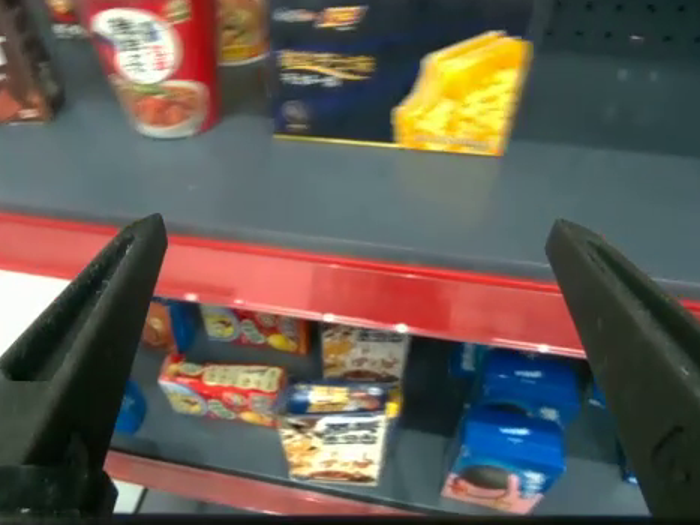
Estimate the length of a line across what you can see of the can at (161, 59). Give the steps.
Actual size ≈ 7.0 cm
Endpoints: (101, 62), (215, 57)
Size in the image = sqrt((215 - 101)^2 + (62 - 57)^2) = 114 px
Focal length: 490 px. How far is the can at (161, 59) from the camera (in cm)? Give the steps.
Depth = focal length * actual size / size in the image = 490 * 7.0 / 114 = 30.1 cm
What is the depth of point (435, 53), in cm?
27.9
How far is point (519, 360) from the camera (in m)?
0.53
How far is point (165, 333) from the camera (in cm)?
66.3
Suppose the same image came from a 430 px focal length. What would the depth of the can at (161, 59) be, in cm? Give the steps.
Depth = focal length * actual size / size in the image = 430 * 7.0 / 114 = 26.4 cm
